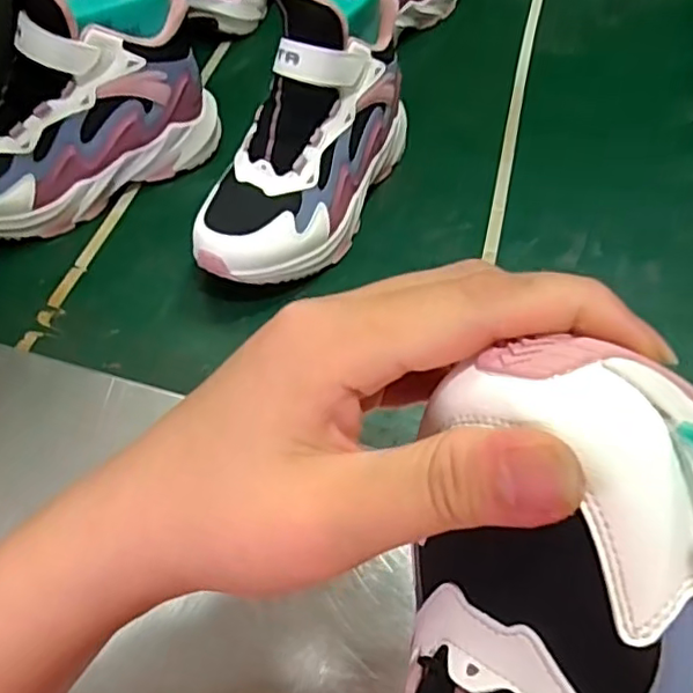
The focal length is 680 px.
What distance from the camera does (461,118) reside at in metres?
0.665

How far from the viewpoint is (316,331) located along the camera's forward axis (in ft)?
0.517

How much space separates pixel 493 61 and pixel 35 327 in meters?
0.522

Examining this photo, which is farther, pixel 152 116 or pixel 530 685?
pixel 152 116

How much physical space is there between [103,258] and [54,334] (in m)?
0.081

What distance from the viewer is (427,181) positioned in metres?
0.609

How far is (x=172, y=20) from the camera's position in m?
0.544

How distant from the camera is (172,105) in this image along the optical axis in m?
0.567

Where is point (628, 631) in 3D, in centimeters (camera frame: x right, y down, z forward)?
(6.0, 6.1, 14.3)

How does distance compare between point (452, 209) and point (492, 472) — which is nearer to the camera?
point (492, 472)

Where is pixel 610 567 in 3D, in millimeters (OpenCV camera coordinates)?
(55, 47, 142)

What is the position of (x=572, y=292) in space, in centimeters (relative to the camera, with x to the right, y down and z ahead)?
(5.1, -1.2, 15.7)

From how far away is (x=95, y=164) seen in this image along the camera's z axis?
549mm

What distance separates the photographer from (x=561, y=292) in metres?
0.157

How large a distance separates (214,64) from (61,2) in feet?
0.805

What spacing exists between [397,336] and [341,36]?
38.9 centimetres

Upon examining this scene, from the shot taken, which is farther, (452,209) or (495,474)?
(452,209)

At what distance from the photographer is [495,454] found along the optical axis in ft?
0.464

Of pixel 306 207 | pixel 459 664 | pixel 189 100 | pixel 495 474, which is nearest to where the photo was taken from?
pixel 495 474

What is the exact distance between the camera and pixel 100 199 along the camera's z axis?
22.18 inches

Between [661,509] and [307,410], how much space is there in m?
0.078

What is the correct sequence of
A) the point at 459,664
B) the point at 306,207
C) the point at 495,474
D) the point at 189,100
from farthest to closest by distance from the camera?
the point at 189,100 → the point at 306,207 → the point at 459,664 → the point at 495,474

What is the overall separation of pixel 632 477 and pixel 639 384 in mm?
21
